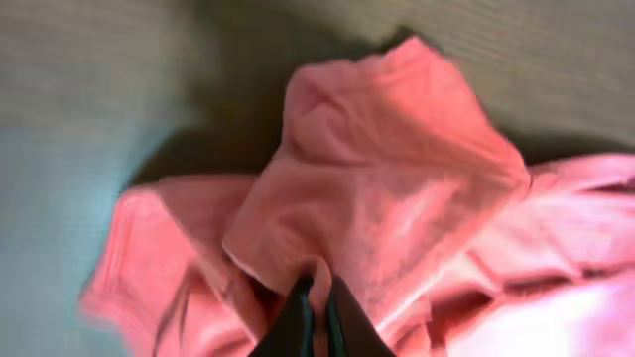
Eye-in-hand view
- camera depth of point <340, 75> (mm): 205
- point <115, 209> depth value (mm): 178
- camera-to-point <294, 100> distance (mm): 197
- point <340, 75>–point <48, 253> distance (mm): 199
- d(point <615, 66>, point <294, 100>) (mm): 309
